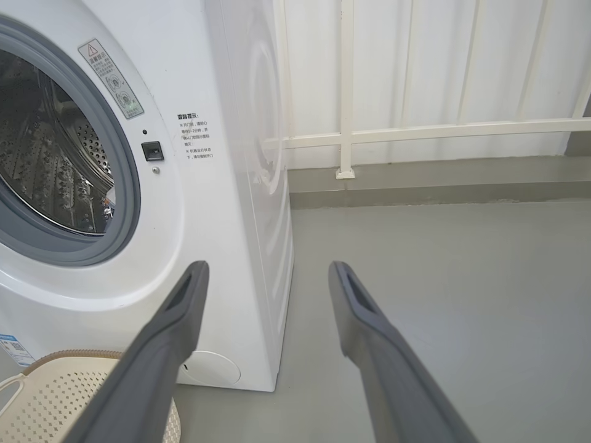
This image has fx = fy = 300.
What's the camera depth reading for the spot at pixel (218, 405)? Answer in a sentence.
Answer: That's 52.8cm.
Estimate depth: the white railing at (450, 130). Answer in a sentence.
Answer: I'd estimate 108.9cm.
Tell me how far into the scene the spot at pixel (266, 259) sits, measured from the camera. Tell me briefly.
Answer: Estimated at 47.3cm.
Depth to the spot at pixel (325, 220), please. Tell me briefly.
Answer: Maybe 107.1cm.
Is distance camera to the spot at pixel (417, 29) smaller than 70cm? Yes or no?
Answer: no
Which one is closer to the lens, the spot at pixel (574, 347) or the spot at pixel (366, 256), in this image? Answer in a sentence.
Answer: The nearer one is the spot at pixel (574, 347).
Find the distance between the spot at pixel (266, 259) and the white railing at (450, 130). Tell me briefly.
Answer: Straight line: 91.7cm.
